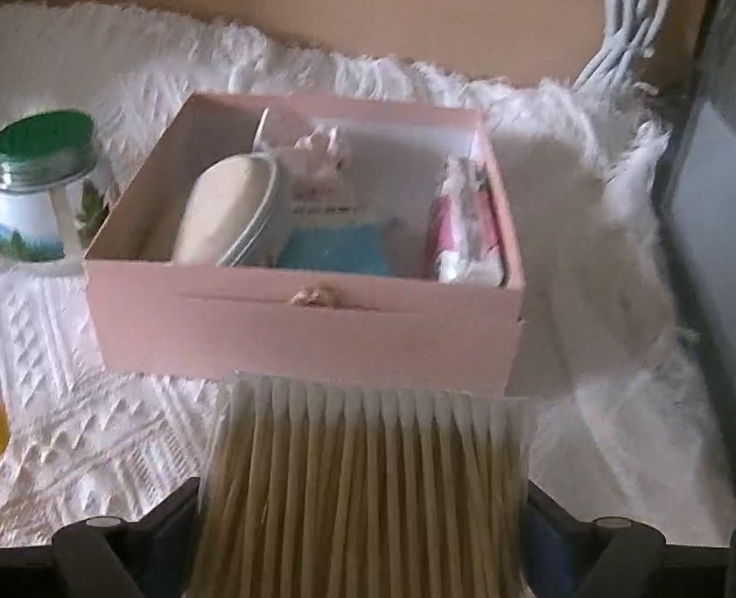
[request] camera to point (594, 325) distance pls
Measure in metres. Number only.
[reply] 0.343
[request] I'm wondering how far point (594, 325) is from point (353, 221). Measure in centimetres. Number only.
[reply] 14.2
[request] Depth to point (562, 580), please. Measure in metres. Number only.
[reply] 0.093
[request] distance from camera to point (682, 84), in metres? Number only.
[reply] 0.419
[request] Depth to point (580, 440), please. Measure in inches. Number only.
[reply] 11.5
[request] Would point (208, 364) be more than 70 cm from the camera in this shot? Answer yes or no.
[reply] No
